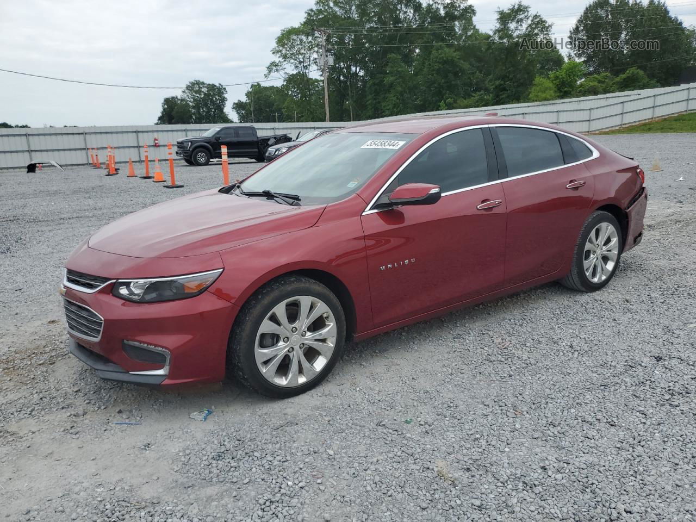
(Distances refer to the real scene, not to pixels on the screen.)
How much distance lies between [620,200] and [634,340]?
157cm

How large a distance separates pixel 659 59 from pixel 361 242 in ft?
282

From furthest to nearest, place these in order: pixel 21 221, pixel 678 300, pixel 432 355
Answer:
pixel 21 221, pixel 678 300, pixel 432 355

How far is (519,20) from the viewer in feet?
229

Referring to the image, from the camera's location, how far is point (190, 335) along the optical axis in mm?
3139

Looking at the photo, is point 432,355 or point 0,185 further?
point 0,185

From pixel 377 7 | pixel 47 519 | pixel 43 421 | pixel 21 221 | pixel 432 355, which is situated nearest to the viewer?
pixel 47 519

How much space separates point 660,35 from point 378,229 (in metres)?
89.7

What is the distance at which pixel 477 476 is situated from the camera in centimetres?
271

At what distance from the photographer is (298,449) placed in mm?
2973

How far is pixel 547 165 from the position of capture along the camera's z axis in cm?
482

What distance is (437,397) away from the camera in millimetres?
3471

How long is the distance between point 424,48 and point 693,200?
6421cm

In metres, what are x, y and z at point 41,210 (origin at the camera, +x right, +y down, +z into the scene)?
(-6.09, -1.00, 11.41)

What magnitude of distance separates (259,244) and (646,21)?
9311 cm

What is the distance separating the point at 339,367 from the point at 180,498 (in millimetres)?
1552

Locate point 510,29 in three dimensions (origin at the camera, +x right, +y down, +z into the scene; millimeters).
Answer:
(19554, -27873, 69188)

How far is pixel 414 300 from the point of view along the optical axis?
4.00 metres

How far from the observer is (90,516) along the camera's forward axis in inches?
98.4

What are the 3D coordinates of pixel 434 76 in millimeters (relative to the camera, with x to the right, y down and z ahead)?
(9412, -20101, 62719)

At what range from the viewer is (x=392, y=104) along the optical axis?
65.2 meters

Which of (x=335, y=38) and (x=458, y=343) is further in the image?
(x=335, y=38)

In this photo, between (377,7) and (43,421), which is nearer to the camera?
(43,421)
